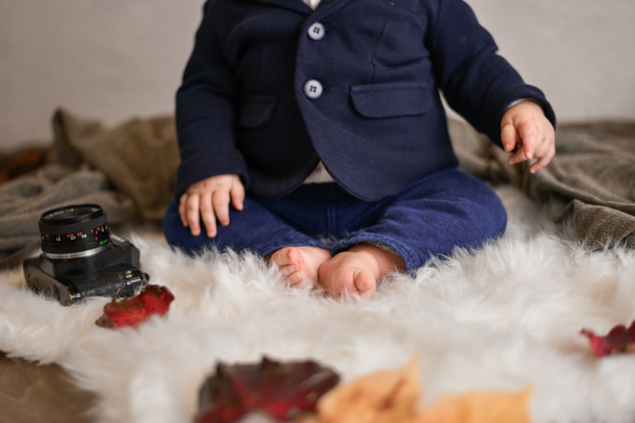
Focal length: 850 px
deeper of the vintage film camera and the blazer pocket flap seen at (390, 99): the blazer pocket flap
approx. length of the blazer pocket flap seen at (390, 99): 87 millimetres
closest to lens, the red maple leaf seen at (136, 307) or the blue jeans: the red maple leaf
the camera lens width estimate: 63 millimetres
